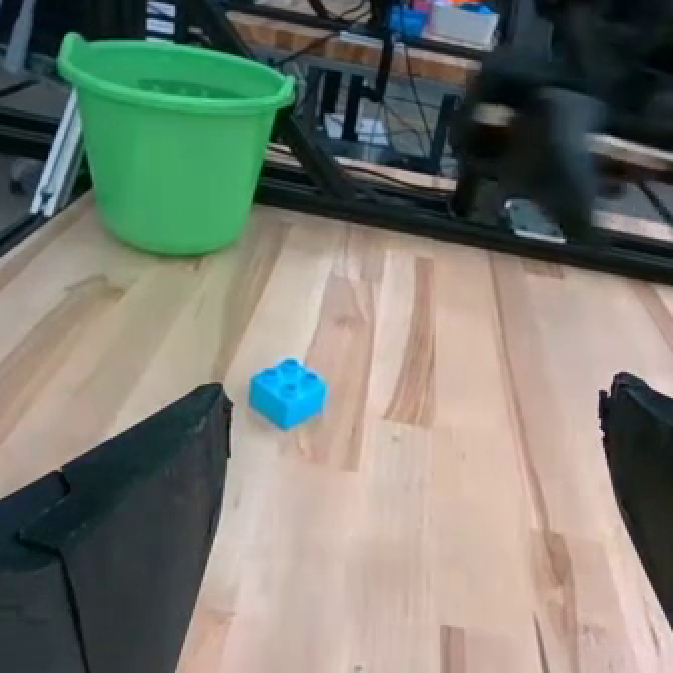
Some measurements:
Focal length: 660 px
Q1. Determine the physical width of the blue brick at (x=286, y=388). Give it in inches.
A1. About 1.6 in.

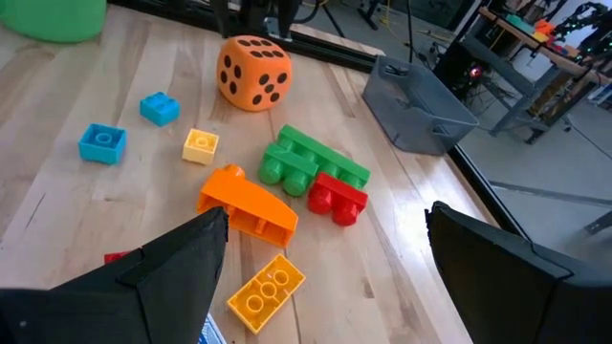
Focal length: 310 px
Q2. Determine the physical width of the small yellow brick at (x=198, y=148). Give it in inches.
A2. About 1.3 in.

